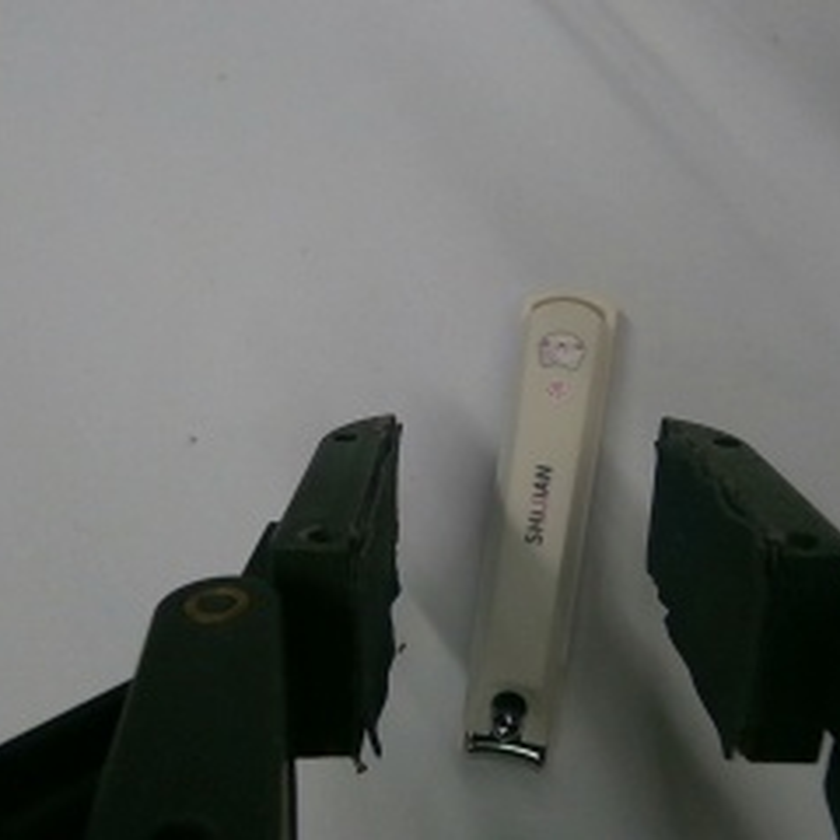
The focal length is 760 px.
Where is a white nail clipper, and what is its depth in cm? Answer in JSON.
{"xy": [547, 463], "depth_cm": 11.3}
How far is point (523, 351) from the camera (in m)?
0.122
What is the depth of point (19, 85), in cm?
15.3
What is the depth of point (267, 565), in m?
0.075
